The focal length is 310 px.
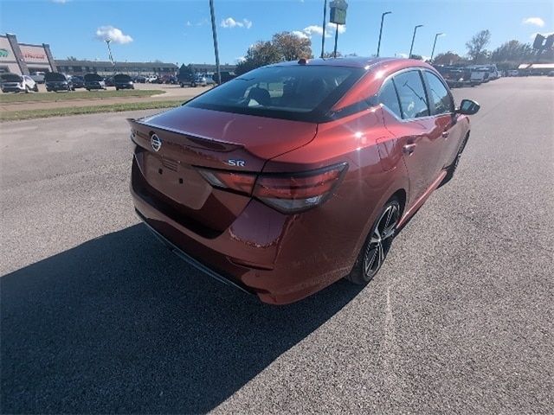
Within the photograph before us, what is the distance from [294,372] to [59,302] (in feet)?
6.13

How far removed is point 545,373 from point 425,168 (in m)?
1.79

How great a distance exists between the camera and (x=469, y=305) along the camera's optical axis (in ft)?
8.03

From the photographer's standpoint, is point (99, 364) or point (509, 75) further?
point (509, 75)

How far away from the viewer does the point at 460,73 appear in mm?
30938

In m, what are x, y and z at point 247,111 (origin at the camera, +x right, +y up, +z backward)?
(-0.21, 0.69, -2.26)

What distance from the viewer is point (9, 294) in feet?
8.16

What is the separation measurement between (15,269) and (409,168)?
353 cm

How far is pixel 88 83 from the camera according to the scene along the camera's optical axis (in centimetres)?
3416

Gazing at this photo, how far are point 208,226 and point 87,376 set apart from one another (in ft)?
3.68

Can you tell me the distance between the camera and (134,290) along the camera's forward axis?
8.34ft

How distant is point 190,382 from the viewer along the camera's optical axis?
1.84 metres

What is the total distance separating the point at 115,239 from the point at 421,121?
127 inches

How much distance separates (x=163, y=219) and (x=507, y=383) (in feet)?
7.84

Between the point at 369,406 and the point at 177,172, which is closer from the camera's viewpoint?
the point at 369,406

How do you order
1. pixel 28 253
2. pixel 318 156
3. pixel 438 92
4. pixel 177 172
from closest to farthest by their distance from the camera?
pixel 318 156 → pixel 177 172 → pixel 28 253 → pixel 438 92

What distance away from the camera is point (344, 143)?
188cm

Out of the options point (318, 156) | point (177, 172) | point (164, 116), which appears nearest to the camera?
point (318, 156)

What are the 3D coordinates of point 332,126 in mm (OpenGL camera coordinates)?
(346, 502, -1950)

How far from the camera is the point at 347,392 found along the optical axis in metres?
1.79

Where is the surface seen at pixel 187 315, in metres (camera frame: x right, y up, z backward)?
(-0.66, -0.79, -2.31)

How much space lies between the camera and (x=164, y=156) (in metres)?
2.07

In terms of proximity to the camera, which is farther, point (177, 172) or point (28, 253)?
point (28, 253)
